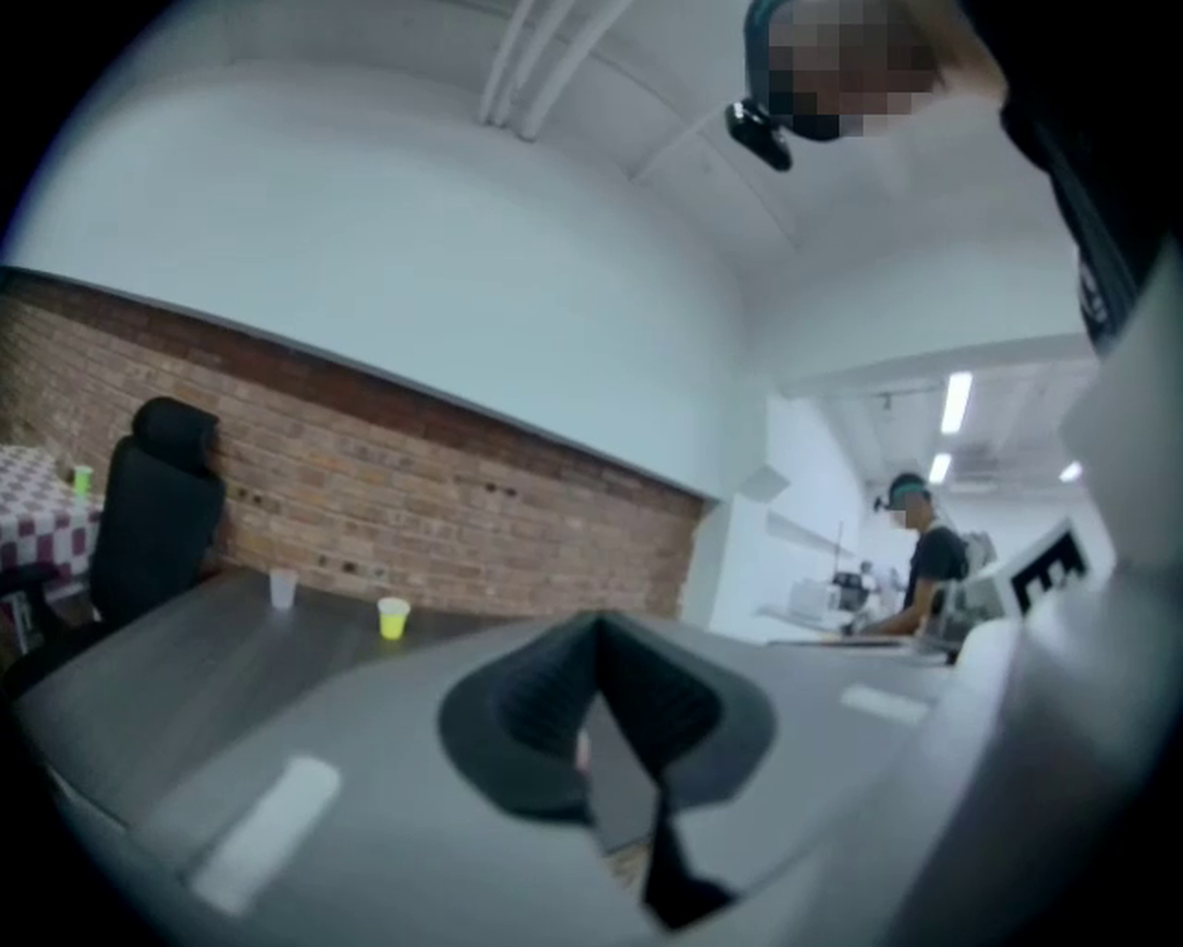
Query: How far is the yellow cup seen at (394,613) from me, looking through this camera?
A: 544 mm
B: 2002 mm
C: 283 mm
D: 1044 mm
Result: A
